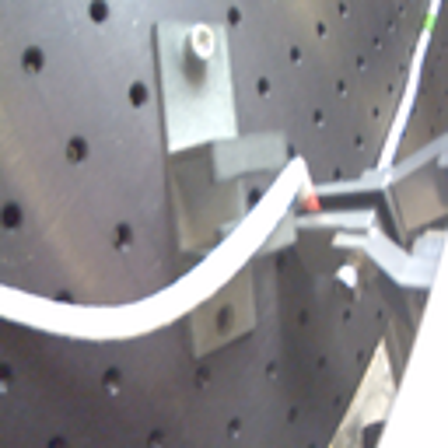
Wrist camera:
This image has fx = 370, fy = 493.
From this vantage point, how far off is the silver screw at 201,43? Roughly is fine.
It's about 0.12 meters away.
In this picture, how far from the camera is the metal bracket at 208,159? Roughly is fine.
Roughly 0.10 meters from the viewpoint.
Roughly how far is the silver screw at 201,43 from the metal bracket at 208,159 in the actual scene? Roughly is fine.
Best guess: 0.04 meters.
